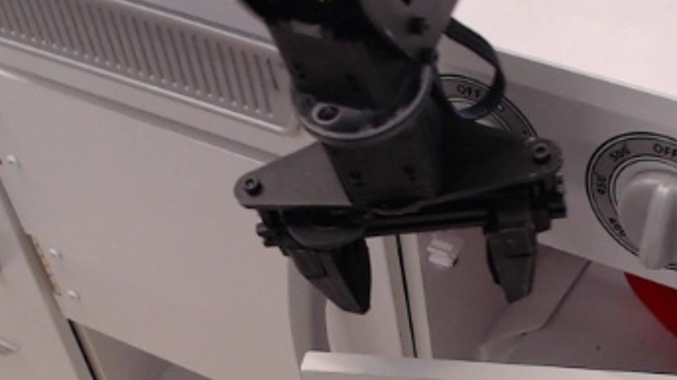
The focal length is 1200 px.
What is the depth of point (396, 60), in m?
0.321
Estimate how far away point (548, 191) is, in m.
0.380
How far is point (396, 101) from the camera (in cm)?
32.8
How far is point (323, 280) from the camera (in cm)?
40.2
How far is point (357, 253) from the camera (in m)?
0.425
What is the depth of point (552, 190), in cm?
38.0
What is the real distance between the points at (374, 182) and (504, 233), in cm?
4.6
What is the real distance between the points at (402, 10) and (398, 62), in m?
0.024
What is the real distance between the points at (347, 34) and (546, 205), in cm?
10.5
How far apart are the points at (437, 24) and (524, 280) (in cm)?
11.0
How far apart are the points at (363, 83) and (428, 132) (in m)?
0.044
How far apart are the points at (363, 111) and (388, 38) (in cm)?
3.2
